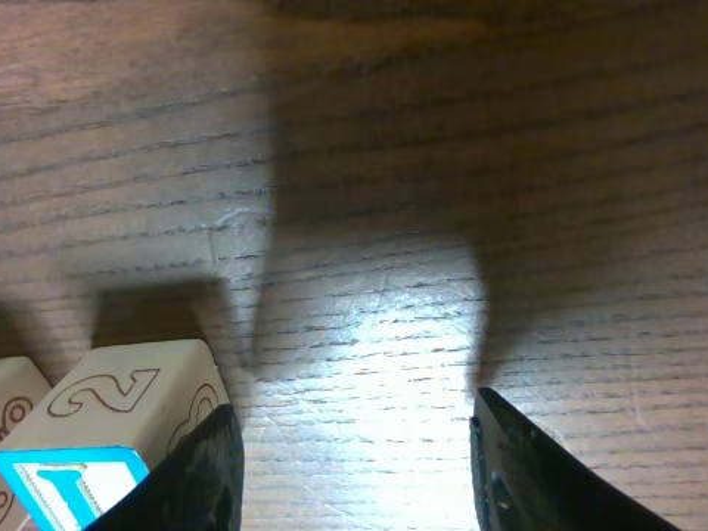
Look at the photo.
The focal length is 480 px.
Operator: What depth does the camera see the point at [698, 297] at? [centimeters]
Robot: 8.7 centimeters
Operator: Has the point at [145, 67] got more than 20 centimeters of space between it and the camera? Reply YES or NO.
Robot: NO
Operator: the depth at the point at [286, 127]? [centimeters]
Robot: 8.1 centimeters
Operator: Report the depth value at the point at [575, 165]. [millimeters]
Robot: 79 millimeters
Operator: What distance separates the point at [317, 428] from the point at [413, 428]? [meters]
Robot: 0.022 meters
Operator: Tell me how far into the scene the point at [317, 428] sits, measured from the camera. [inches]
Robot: 4.4 inches
